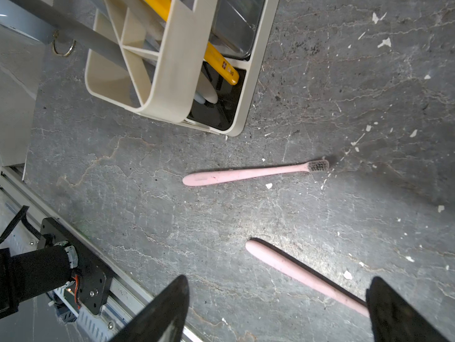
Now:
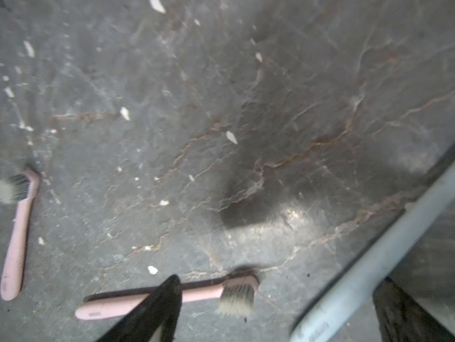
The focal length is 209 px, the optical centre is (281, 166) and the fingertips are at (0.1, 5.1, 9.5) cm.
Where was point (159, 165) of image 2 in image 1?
[432, 244]
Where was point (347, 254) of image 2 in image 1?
out of view
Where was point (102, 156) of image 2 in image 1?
[394, 205]
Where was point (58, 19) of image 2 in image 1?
[452, 146]
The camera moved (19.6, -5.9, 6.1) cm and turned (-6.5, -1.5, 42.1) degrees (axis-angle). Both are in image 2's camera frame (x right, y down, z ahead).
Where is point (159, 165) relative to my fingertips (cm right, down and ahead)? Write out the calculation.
Same point in image 1: (432, 244)
Lens distortion: small
With the camera's turn undone = (432, 244) rotated by (6.5, 1.5, -42.1) degrees = (445, 98)
Disparity in x = 445 - 159 = 286 px
Pixels from centre = 445 - 281 = 164 px
Depth = (focal length * move right - pixels from centre * move ahead) / disparity = (209 * 19.6 - 164 * 6.1) / 286 = (4096.4 - 1000.4) / 286 = 3096 / 286 = 10.8 cm
Right of the camera = (x - centre x) * depth / focal length = (159 - 281) * 10.8 / 209 = -6.3 cm
Down from the camera = (y - centre y) * depth / focal length = (165 - 166) * 10.8 / 209 = -0.1 cm
Offset = (right, down, depth) - fingertips = (-6.3, -0.1, 10.8) - (0.1, 5.1, 9.5) = (-6.4, -5.2, 1.3) cm
Between the fingers? no
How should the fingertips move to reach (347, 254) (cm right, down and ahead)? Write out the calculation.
Same point in image 1: out of view, so can't triangulate
Depth ≈ 9.7 cm
Right of the camera ≈ 3.1 cm
Down from the camera ≈ 3.8 cm
Offset = (right, down, depth) - fingertips = (3.1, 3.8, 9.7) - (0.1, 5.1, 9.5) = (3.0, -1.3, 0.2) cm
Between the fingers? maybe
